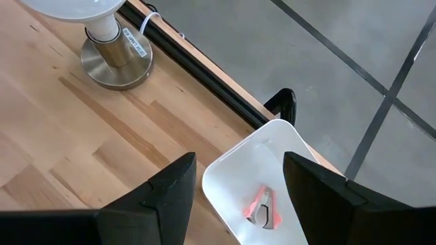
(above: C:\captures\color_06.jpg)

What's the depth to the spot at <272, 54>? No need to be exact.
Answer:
5 ft
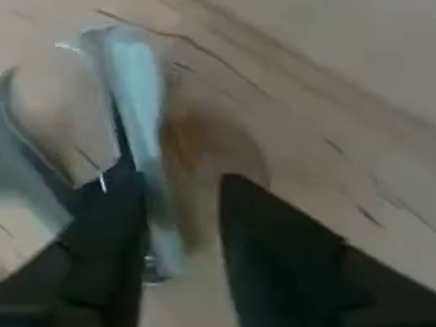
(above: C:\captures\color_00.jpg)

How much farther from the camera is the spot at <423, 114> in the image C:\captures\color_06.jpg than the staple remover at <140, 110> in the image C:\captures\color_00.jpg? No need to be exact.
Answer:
5 ft
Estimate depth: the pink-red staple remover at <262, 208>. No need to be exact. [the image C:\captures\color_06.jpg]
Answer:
1 ft
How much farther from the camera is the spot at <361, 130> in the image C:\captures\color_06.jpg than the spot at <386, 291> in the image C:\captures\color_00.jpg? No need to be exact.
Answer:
5 ft
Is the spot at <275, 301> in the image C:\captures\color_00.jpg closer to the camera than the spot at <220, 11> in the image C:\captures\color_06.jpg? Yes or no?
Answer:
yes
